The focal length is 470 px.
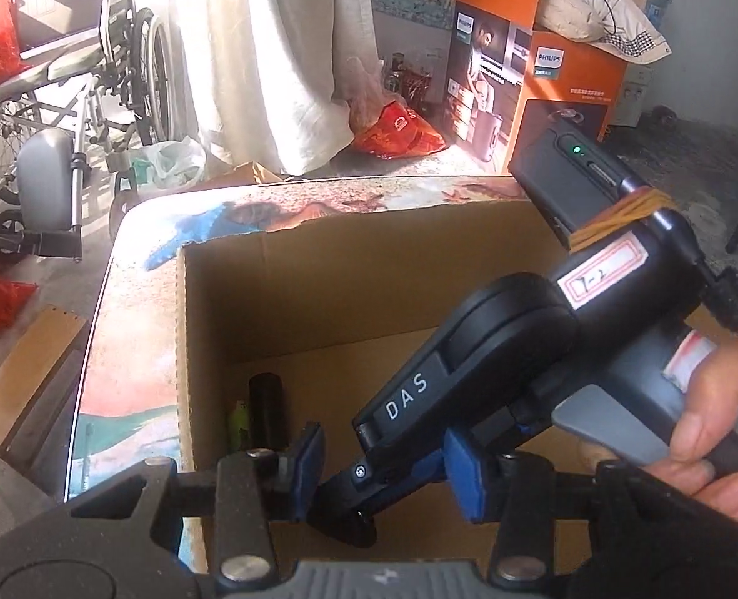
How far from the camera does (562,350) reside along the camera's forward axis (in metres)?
0.142

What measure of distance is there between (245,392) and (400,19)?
1.865 m

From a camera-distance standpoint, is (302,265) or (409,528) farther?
(302,265)

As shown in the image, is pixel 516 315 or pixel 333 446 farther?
pixel 333 446

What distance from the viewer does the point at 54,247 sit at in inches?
28.62

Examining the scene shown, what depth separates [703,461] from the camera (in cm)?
12.3

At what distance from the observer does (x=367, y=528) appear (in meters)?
0.215

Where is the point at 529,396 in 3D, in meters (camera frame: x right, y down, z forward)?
(0.058, 0.035, 0.160)

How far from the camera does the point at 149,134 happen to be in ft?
4.199

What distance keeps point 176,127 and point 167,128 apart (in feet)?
0.112

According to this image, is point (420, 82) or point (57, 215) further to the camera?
point (420, 82)

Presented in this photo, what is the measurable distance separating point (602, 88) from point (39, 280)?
71.91 inches

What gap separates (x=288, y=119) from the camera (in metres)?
1.245

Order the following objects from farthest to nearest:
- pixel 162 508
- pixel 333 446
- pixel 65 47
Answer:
pixel 65 47, pixel 333 446, pixel 162 508

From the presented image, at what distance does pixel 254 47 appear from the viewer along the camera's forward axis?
43.35 inches

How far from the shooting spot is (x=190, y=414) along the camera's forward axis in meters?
0.186

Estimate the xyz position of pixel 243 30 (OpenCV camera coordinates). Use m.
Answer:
(-0.334, -0.710, 1.054)

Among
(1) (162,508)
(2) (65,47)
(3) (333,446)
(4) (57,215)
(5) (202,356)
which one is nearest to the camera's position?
(1) (162,508)

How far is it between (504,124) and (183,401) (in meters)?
1.423

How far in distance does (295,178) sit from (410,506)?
4.150ft

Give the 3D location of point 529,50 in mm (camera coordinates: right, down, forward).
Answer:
(452, -719, 1148)

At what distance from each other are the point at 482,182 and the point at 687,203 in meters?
1.557

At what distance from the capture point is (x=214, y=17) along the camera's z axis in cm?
99.0
